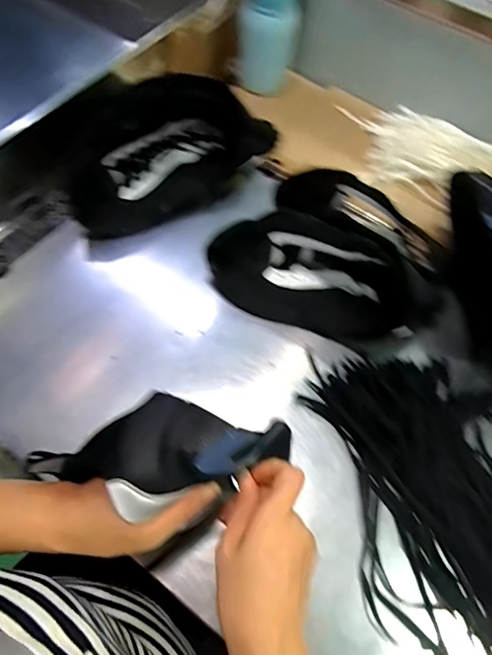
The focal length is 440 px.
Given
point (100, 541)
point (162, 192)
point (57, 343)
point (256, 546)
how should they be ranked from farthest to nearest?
1. point (162, 192)
2. point (57, 343)
3. point (100, 541)
4. point (256, 546)

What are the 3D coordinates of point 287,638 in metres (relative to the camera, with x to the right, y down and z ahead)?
(0.027, 0.202, 0.283)

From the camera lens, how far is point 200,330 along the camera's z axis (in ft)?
1.724

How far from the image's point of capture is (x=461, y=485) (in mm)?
421

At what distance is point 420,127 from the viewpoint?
657 millimetres

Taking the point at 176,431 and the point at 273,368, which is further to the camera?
the point at 273,368

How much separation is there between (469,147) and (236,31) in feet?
1.351

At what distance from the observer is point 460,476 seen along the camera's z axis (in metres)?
0.425

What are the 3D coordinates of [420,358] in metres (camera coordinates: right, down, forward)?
(0.207, 0.037, 0.516)

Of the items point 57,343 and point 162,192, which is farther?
point 162,192

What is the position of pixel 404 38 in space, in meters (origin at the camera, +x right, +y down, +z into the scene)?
(0.250, -0.456, 0.688)

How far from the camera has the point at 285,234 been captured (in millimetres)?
532

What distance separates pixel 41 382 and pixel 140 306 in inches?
5.51

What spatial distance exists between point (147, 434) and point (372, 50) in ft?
2.325

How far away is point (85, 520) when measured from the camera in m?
0.325

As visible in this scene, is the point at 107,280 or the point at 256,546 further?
the point at 107,280

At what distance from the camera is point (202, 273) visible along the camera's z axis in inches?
21.60

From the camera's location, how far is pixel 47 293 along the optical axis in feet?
1.750

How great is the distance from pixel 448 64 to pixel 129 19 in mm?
968

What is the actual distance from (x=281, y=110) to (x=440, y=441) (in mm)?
560

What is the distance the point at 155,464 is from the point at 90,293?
28.6 cm

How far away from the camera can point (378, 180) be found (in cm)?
64.3

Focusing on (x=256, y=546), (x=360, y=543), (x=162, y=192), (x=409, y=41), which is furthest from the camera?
(x=409, y=41)
